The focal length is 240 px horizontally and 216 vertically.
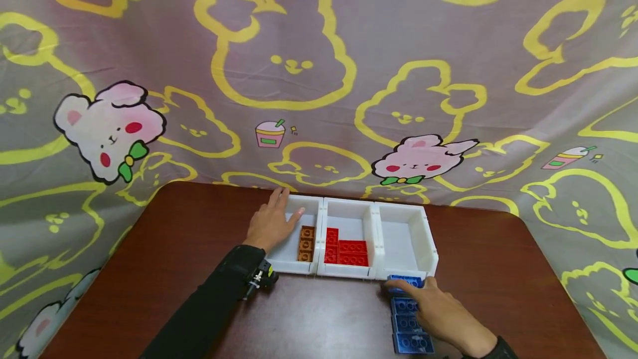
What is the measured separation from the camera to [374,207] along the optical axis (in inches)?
22.00

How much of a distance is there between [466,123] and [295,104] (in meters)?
0.294

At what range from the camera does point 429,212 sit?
704 millimetres

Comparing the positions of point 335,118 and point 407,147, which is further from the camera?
point 407,147

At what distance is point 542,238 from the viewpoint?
0.616 meters

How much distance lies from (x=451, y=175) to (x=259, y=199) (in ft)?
1.750

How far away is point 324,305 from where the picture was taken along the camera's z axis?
473 mm

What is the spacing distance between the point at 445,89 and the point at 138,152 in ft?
1.955

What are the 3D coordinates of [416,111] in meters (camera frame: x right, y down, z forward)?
(0.154, -0.124, 0.393)

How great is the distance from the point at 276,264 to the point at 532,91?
0.557 m

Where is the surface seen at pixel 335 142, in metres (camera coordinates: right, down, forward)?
(0.025, -0.082, 0.471)

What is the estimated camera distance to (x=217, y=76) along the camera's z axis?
1.128ft

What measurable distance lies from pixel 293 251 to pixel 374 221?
0.643 feet

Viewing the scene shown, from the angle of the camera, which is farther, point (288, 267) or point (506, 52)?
point (288, 267)

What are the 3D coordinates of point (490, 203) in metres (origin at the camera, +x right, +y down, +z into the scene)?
(0.465, 0.072, 0.662)

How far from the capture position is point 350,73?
1.116ft

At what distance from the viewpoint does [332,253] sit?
0.528 meters

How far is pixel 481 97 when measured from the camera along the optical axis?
1.203 ft

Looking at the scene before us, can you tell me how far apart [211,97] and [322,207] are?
324 mm

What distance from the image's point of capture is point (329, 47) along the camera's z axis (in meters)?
0.309

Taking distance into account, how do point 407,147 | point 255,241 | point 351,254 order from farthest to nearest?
point 351,254 → point 407,147 → point 255,241

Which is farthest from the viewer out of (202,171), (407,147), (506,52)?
(202,171)
